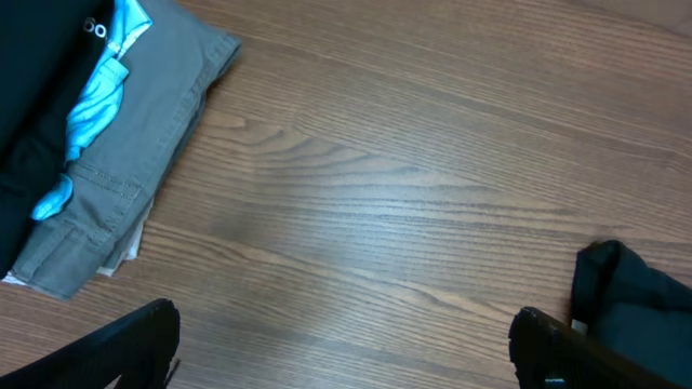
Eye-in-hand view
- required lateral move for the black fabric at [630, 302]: right
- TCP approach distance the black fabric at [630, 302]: 20.0 cm
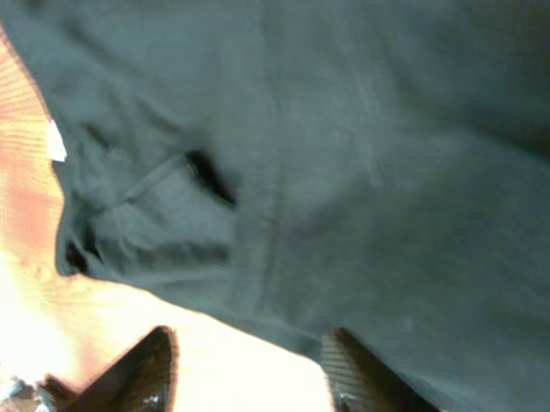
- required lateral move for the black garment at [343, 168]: right
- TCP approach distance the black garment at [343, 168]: 9.4 cm
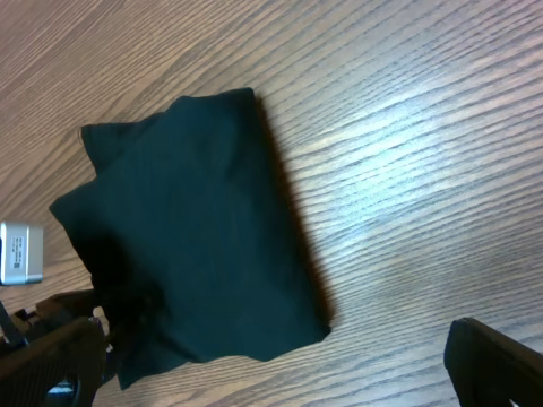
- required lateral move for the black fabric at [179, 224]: left
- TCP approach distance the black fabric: 15.7 cm
